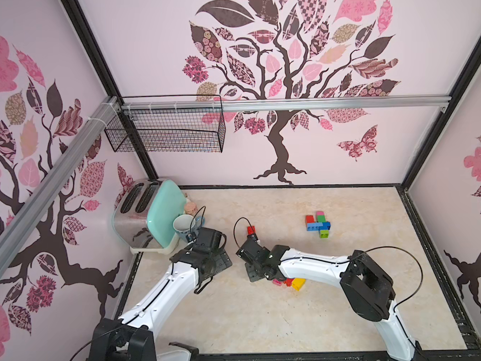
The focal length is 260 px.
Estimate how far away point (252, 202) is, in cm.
117.7
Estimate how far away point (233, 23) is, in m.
0.766
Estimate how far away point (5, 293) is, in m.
0.555
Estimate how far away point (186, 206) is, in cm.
102.7
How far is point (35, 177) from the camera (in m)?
0.623
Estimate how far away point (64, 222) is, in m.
0.709
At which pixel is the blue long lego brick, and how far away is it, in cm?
(318, 226), 105.6 cm
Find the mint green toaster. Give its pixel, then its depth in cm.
(144, 213), 89.7 cm
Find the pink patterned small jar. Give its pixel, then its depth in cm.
(190, 208), 101.1 cm
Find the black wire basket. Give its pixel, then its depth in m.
(196, 124), 0.960 m
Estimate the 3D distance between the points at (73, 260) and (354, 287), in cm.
74.8
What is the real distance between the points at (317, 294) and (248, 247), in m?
0.343
